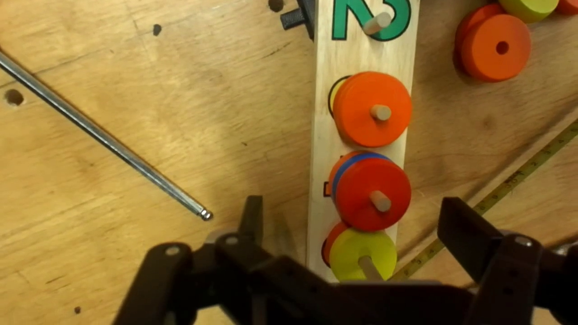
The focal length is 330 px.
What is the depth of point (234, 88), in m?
0.195
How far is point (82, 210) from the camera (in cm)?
20.0
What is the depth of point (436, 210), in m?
0.216
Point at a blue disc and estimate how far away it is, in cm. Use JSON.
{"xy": [368, 155], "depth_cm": 16.8}
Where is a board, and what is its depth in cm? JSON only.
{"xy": [354, 53], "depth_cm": 17.4}
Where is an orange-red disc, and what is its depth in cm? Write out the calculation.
Location: (374, 175)
Opposite edges: (336, 194), (410, 194)
Span in the image = 410 - 336 = 74 px
True span ≈ 3.6 cm
Distance = focal length × true span / span in the image = 330 × 3.6 / 74 = 16.1 cm
